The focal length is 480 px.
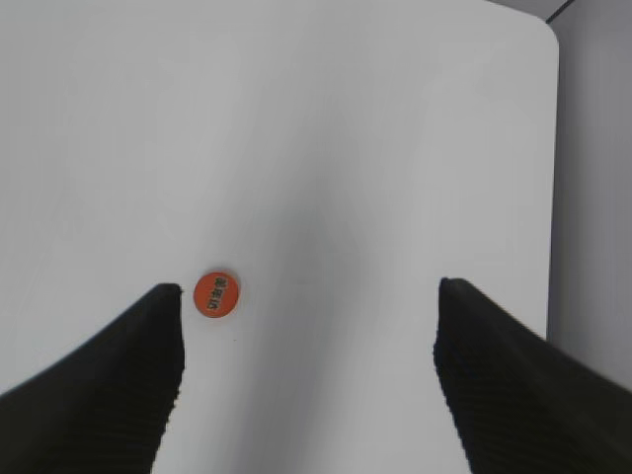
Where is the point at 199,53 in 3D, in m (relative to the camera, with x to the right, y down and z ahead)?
(-0.083, -0.116, 0.341)

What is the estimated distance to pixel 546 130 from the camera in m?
0.383

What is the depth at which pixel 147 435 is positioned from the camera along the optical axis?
3.82 inches

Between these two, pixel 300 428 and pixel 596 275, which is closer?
pixel 300 428

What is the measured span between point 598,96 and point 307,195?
0.826ft

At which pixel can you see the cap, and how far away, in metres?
(216, 292), 0.297 metres

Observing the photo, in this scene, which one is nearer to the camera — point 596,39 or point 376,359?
point 376,359

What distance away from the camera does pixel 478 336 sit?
96mm

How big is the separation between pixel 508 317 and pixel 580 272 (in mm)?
322

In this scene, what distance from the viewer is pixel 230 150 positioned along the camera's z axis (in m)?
0.330

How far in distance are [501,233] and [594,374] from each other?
0.292 m

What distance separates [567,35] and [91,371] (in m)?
0.452

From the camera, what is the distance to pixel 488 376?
9.3 cm

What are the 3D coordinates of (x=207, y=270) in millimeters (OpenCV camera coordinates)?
(-71, 33, 311)

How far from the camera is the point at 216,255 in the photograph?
314mm

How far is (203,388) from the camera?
0.970ft

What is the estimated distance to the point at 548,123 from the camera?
1.261 ft

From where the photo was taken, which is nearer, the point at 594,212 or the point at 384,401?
the point at 384,401
